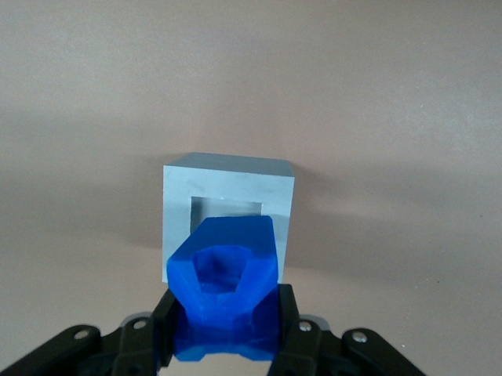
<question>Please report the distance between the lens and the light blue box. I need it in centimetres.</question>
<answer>Depth: 20.9 centimetres.</answer>
